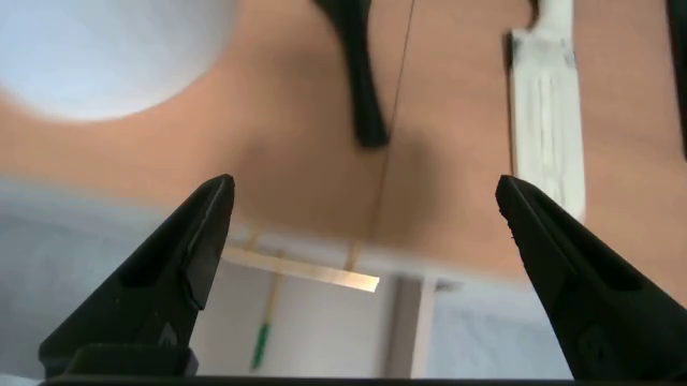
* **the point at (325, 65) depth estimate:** 0.243 m.
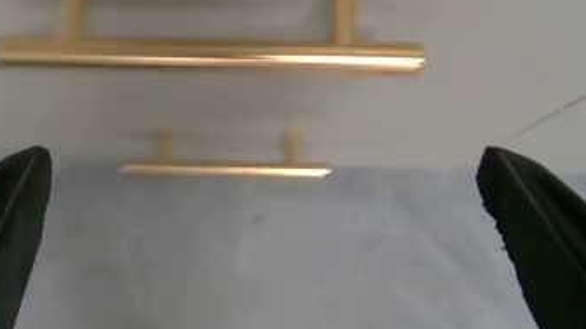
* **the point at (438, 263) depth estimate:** 0.634 m.
